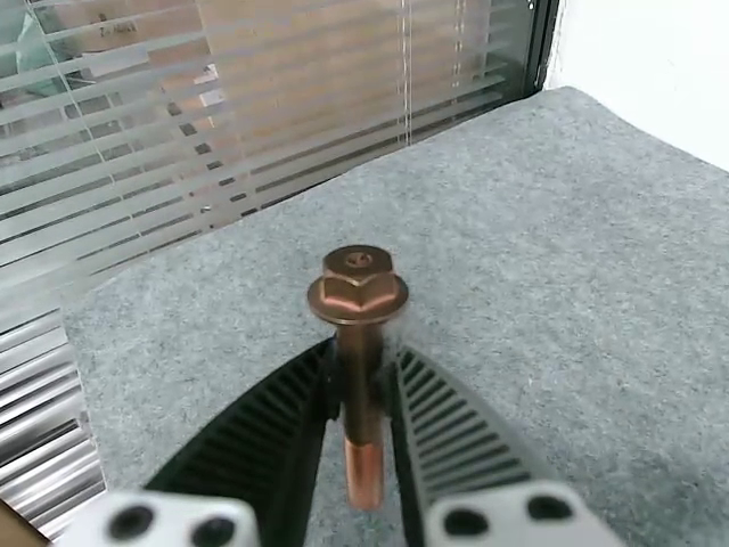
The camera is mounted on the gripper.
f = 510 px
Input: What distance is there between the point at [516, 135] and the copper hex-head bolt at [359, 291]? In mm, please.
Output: 486 millimetres
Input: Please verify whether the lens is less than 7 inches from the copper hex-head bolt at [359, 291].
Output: Yes
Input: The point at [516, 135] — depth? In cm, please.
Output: 55 centimetres
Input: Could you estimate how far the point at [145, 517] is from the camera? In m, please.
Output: 0.07 metres
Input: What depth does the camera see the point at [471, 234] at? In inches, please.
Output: 18 inches
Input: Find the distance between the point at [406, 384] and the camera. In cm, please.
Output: 11 centimetres
